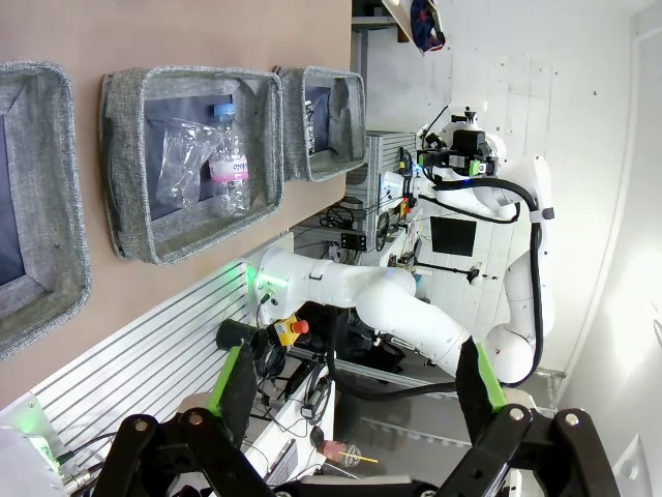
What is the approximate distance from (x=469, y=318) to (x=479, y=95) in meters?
2.233

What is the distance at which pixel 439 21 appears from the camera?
84.17 inches

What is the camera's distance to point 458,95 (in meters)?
3.139

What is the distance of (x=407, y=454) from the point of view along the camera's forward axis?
2.713m

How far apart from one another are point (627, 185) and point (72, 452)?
3.966m

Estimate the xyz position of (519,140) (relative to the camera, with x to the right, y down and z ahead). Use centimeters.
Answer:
(167.4, -104.1, 303.8)

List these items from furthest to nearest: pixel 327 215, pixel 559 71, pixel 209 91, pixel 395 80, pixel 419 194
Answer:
pixel 395 80
pixel 559 71
pixel 327 215
pixel 419 194
pixel 209 91

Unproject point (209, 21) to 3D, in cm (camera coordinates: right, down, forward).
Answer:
(-18.8, -34.6, 46.0)

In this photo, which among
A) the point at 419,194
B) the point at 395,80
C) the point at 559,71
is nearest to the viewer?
the point at 419,194

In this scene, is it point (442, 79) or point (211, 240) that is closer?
point (211, 240)

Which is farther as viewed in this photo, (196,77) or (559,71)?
(559,71)

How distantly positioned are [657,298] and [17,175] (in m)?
3.034

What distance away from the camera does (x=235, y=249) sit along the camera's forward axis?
0.646 metres

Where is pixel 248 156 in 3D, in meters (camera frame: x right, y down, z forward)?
(-0.147, -0.164, 0.605)

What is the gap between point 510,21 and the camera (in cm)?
270.5

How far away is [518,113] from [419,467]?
314.0 cm

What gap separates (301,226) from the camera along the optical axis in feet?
7.452

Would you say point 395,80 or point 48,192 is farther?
point 395,80

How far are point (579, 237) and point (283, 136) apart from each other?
3385 millimetres

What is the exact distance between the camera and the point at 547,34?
260.7 centimetres

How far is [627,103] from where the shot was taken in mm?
2470

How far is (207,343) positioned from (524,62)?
3412 mm

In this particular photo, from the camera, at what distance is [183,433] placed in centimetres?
9.3
